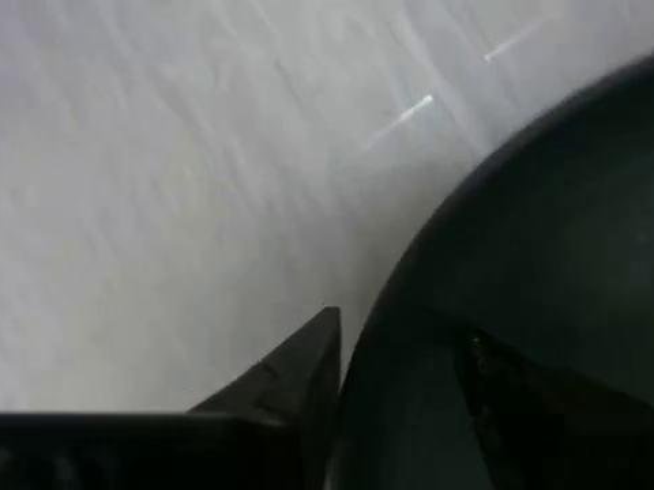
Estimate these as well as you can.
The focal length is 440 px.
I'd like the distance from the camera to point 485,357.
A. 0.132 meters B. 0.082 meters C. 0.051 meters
B
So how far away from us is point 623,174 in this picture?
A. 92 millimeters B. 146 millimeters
A
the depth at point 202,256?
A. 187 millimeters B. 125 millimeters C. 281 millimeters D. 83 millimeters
B
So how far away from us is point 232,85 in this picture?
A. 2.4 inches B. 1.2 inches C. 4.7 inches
C
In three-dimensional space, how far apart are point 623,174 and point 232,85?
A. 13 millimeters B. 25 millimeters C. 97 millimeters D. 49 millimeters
C
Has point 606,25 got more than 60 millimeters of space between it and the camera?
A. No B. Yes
B
